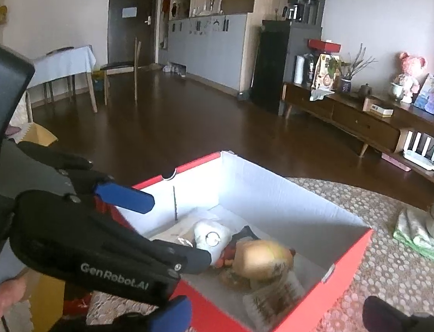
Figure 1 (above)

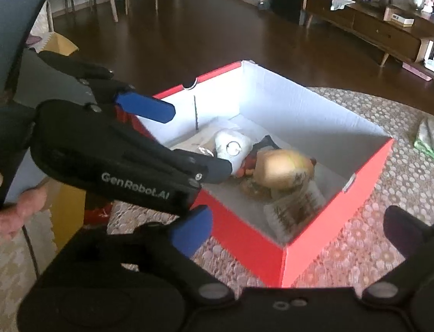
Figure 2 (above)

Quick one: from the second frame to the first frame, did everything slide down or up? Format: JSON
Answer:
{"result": "down"}
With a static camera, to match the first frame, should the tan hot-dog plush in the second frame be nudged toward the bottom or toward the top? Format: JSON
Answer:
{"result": "toward the bottom"}
